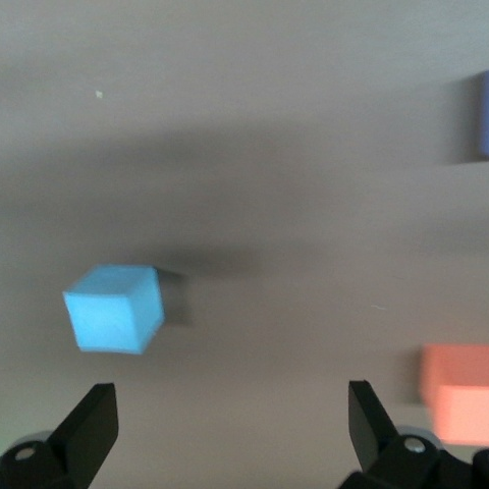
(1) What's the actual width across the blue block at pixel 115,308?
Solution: Looks like 8.9 centimetres.
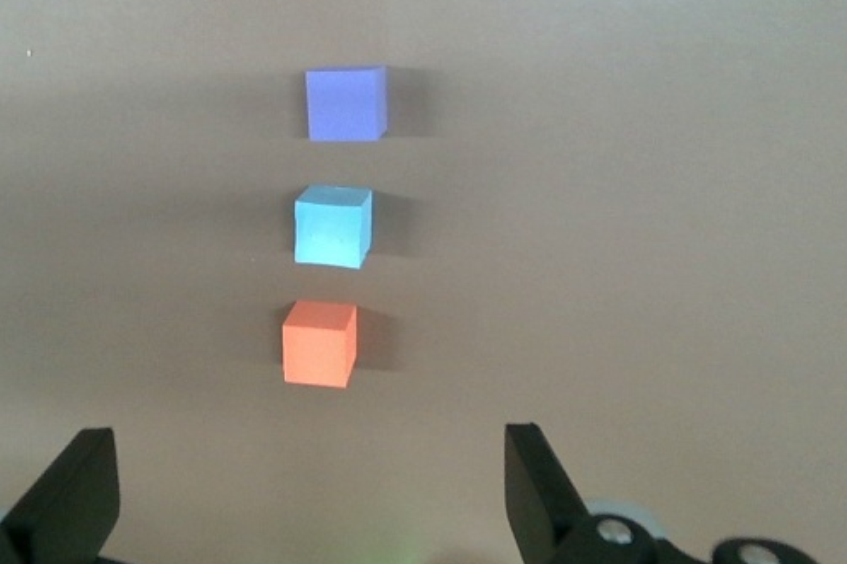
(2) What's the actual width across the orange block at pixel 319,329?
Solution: Looks like 7.1 centimetres.
